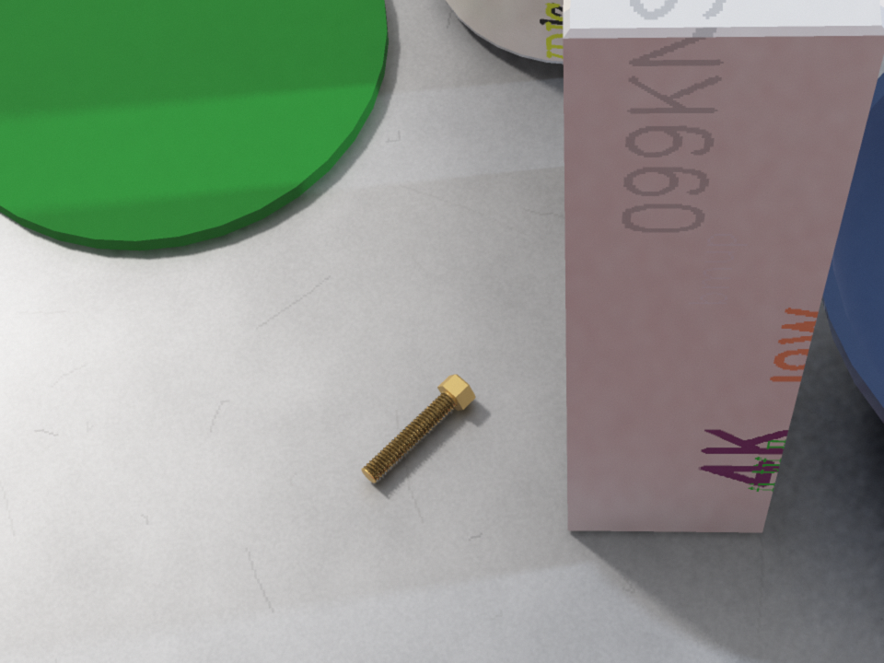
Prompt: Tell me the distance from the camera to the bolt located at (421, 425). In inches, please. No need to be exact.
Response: Approximately 14 inches.

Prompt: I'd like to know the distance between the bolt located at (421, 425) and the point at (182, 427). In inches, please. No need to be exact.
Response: Around 2 inches.

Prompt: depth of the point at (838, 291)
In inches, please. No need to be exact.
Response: 12 inches or so.

